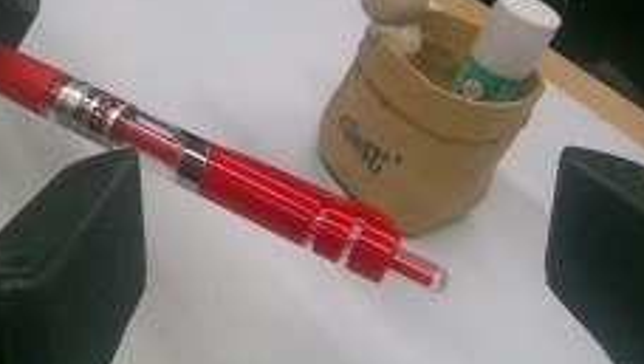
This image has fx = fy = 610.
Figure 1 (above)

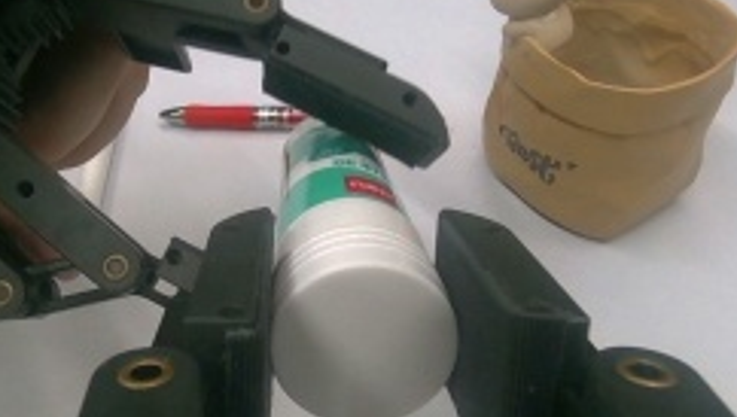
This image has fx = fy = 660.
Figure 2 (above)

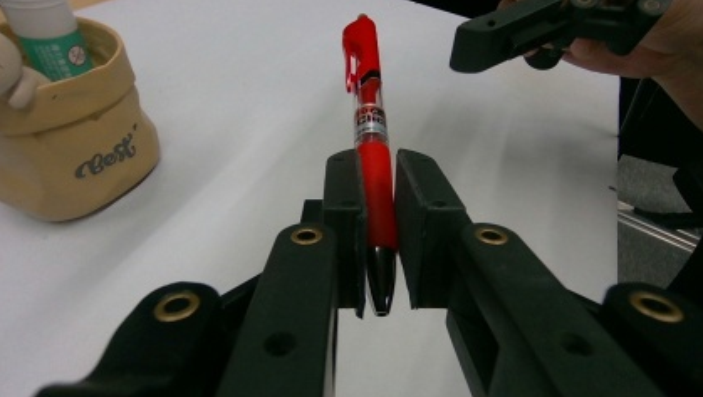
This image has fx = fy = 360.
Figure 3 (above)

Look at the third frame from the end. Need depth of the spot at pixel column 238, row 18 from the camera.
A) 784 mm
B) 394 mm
B

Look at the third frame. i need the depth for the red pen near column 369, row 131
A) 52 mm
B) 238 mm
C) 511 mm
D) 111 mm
D

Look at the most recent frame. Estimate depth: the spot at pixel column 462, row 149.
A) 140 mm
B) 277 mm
B

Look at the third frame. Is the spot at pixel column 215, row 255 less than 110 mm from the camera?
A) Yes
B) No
B

